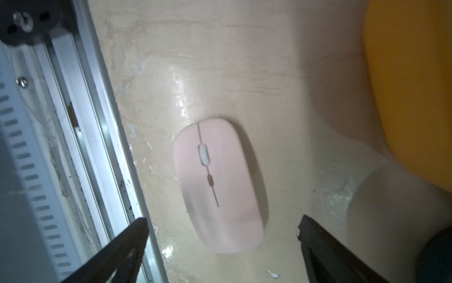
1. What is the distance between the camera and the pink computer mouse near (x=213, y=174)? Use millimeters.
128 mm
